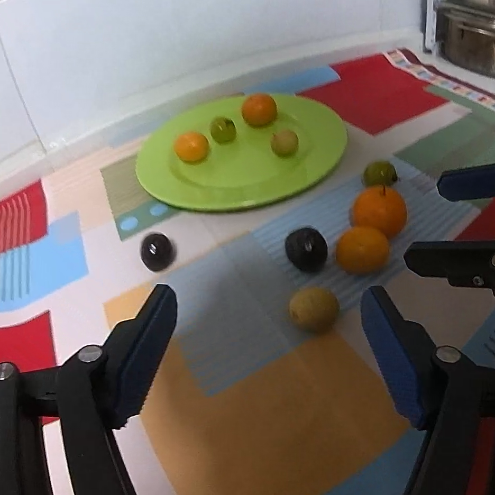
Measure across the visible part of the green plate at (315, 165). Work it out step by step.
True span ≈ 21.2 cm
Opposite edges: (135, 166), (347, 139)
Span in the image = √((347 - 135)² + (166 - 139)²) = 214 px
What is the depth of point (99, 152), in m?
0.352
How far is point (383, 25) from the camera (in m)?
0.514
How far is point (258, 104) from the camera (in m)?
0.350
